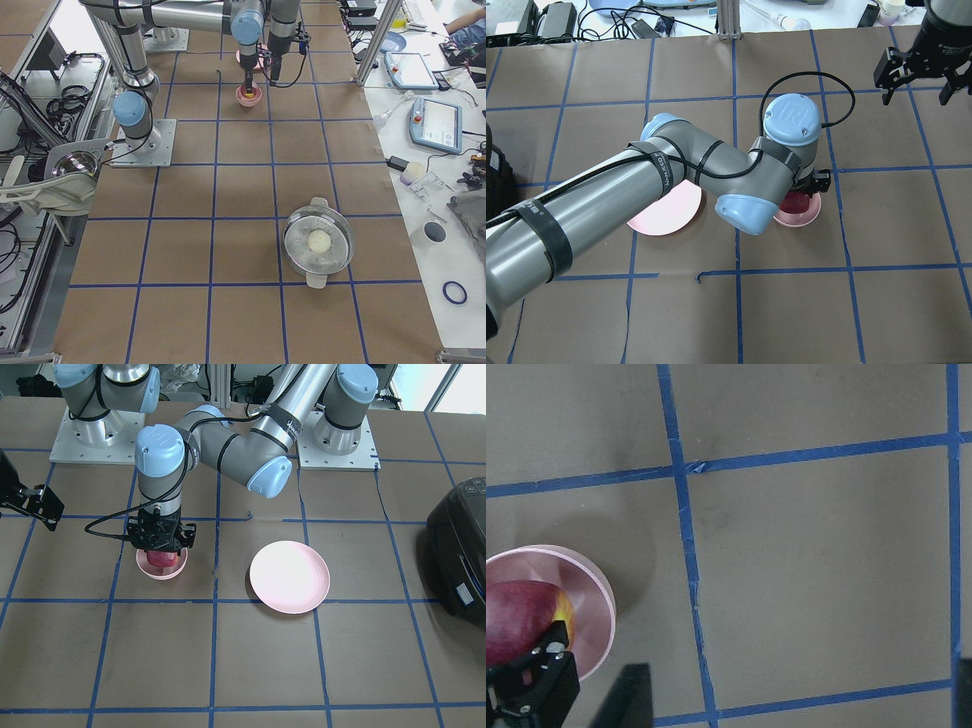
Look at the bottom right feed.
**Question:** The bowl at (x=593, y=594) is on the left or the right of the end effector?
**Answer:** left

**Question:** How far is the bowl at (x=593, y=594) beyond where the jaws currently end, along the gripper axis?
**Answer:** 25.4 cm

